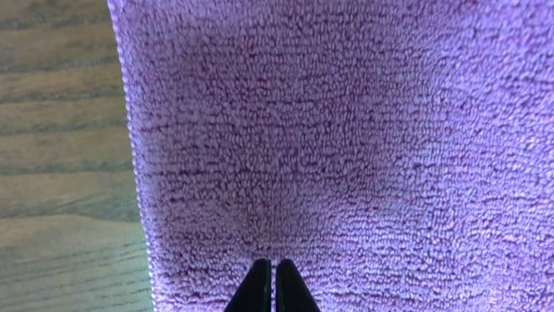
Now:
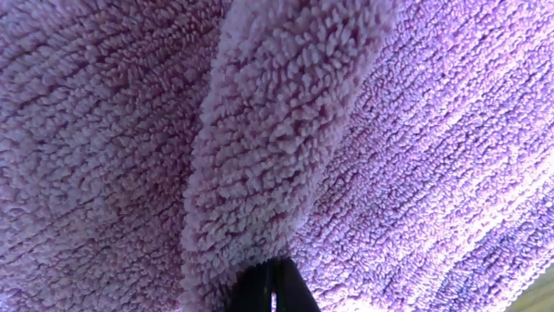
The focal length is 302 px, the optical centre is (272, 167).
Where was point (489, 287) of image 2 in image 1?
out of view
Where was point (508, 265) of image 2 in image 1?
out of view
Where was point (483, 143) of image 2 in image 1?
out of view
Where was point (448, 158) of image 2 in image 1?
out of view
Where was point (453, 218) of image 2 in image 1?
out of view
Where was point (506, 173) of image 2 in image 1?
out of view
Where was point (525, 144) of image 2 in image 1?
out of view
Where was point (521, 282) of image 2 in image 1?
out of view
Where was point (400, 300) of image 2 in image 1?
out of view
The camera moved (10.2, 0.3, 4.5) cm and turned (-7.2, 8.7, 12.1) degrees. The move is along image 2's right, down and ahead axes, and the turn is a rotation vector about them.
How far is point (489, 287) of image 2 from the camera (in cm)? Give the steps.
Match in image 1: out of view, so can't triangulate
Estimated depth ≈ 10.8 cm
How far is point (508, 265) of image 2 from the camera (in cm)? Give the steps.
Match in image 1: out of view, so can't triangulate
Estimated depth ≈ 10.8 cm
